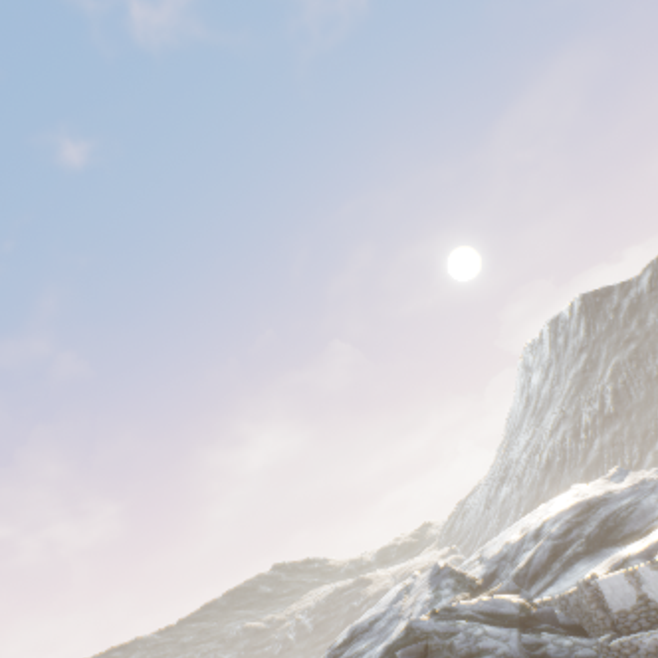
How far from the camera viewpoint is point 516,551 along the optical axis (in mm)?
34815

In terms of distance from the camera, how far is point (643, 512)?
32401mm

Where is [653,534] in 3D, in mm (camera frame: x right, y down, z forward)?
(15472, 10022, 29003)

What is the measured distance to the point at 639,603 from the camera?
20.9m

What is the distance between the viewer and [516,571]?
106ft

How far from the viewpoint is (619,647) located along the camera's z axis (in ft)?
67.4

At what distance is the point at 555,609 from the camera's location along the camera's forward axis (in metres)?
25.1

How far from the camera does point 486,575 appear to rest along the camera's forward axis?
34495 millimetres

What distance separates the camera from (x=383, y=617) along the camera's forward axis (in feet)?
104

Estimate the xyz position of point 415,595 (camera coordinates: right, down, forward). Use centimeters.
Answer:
(455, 1426, 3148)

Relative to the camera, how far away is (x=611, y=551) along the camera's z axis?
97.5 ft

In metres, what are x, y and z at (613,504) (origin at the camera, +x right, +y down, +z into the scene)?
(15.88, 10.08, 34.19)
